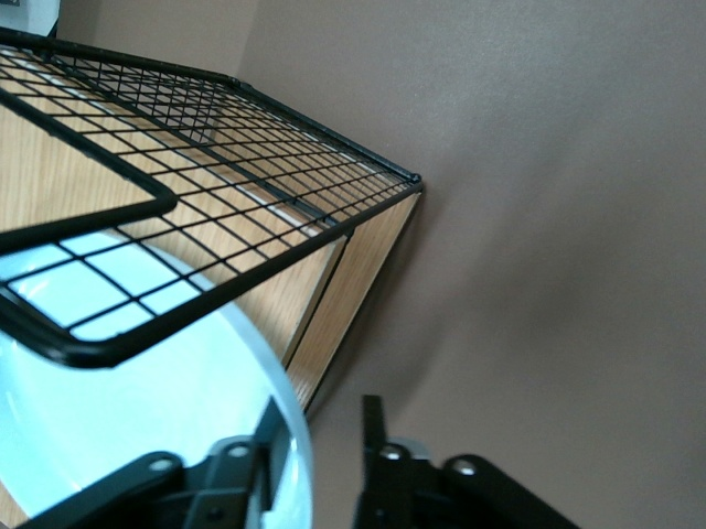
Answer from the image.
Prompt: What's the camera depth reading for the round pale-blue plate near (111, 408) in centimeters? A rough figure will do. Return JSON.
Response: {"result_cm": 21}

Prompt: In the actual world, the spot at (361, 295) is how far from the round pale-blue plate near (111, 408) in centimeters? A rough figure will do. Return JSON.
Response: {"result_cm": 17}

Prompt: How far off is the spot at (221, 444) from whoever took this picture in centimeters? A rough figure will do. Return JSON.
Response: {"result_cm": 12}

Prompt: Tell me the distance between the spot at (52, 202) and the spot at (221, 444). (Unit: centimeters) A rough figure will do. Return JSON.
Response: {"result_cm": 13}

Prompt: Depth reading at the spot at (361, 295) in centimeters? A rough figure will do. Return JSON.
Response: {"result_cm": 31}

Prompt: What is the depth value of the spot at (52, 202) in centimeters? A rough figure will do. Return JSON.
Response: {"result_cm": 18}

